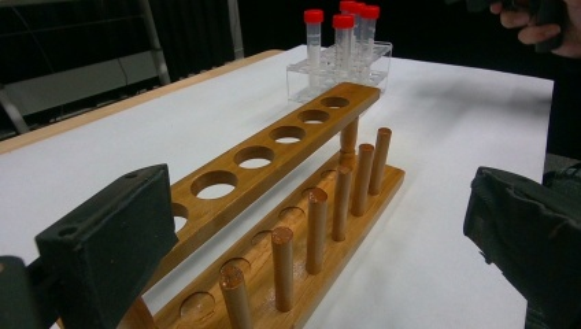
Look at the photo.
At what distance from the camera does the surface at (522, 183) appear in m? Digits only.
0.073
Now determine: the surface at (415, 98) or the surface at (476, 265), which is farther from the camera?
surface at (415, 98)
Does the camera see the surface at (241, 55) at a greater distance than the surface at (251, 107)?
Yes.
